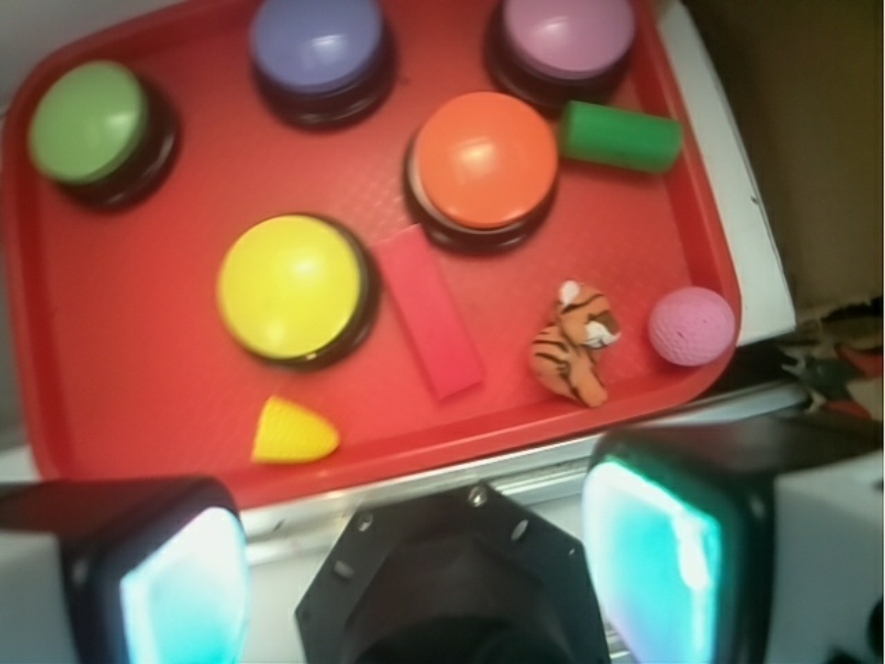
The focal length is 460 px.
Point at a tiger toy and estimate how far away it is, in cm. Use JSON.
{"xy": [567, 346], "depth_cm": 21.4}
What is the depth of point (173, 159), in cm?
26.4
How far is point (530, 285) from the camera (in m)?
0.259
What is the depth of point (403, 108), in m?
0.265
